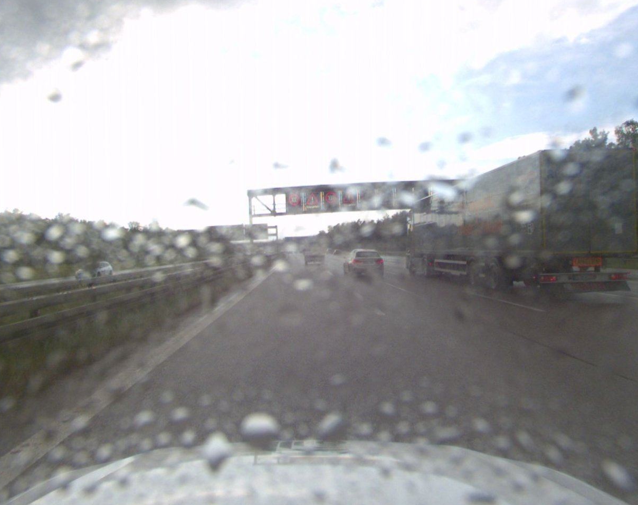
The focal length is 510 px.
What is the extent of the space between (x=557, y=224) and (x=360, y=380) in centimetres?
889

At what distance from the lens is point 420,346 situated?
7.83m

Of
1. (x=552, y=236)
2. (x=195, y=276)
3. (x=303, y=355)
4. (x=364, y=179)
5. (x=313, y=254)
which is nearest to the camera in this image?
(x=303, y=355)

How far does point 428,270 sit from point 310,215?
29938 millimetres

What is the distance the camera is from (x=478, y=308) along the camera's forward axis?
12401mm

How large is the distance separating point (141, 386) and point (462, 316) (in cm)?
752

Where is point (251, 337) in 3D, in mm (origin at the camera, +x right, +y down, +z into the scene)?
(-1176, 1453, 8838)

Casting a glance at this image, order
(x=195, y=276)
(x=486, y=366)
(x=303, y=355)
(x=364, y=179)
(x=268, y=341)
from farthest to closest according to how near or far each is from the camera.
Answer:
(x=364, y=179) → (x=195, y=276) → (x=268, y=341) → (x=303, y=355) → (x=486, y=366)

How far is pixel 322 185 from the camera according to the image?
175 feet

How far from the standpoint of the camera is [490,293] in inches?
655

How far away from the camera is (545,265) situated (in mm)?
12912

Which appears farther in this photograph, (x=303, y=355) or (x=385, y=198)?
(x=385, y=198)

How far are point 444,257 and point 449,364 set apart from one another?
1737 cm

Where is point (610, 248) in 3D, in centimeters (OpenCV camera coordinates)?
(710, -11, 1280)

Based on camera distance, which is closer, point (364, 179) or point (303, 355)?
point (303, 355)

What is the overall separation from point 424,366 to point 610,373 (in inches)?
82.0

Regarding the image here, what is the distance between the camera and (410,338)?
8.51 m

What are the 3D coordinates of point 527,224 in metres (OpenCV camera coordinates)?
(5.13, -0.70, 12.89)

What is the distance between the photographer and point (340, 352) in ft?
24.4

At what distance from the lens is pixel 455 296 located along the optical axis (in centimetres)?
1533

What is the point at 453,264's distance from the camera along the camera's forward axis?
2446cm

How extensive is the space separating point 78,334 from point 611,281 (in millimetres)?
12099

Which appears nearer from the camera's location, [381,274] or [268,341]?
[268,341]
